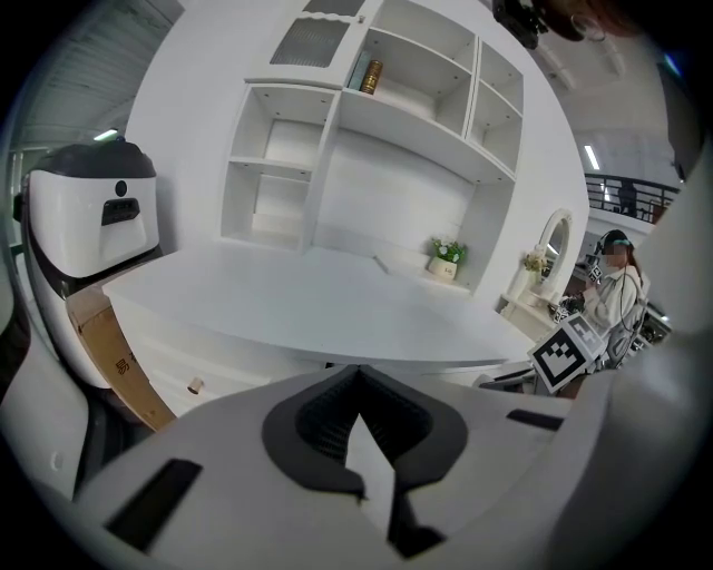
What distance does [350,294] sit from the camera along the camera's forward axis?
1.103 feet

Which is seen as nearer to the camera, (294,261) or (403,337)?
(403,337)

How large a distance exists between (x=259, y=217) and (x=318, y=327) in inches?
24.98

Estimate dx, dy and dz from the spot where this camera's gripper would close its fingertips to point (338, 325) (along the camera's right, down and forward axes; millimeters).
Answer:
(-31, 4, 122)

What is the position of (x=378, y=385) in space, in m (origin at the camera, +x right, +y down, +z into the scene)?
(0.013, 0.056, 0.084)

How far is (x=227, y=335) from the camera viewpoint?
15.8 cm

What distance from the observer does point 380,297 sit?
14.15 inches

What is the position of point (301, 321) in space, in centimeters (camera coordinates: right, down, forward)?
(-7.2, 4.9, 21.8)

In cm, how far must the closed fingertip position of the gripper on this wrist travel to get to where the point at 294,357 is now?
10.6

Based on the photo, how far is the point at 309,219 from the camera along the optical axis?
0.48 m

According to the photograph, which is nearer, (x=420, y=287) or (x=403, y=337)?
(x=403, y=337)

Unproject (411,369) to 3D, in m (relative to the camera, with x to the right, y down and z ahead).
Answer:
(0.075, 0.111, 0.203)

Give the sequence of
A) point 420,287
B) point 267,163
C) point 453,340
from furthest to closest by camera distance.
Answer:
point 420,287
point 267,163
point 453,340

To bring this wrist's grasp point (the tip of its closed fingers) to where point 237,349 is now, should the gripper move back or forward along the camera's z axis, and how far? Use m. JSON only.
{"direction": "forward", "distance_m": 0.057}

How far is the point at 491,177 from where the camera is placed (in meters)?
0.50

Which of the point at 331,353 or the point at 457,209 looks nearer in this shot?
the point at 331,353

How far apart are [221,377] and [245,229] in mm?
568

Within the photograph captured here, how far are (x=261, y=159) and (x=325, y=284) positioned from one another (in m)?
0.39

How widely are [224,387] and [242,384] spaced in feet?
0.14

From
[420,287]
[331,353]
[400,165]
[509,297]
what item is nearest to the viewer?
[331,353]

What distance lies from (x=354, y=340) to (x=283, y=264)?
0.911 ft

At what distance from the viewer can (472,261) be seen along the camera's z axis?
2.118ft

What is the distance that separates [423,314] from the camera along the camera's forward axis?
33.9 centimetres

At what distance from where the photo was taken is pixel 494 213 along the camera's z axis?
54.8cm

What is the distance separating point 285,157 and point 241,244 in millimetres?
405

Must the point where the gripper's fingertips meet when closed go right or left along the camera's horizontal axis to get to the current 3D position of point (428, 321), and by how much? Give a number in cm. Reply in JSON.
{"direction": "right", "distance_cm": 13.8}

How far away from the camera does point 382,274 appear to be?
537 mm
